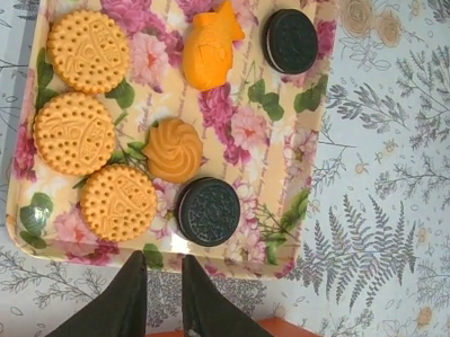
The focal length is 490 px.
Operator: Say someone nudges the orange cookie located at (76, 135) straight away from the middle of the picture. Would it slide right or left?
Robot: left
Operator: Moving the orange cookie located at (76, 135) away from the photo's centre by pulling: which side is the puller on, right or left?
Robot: left
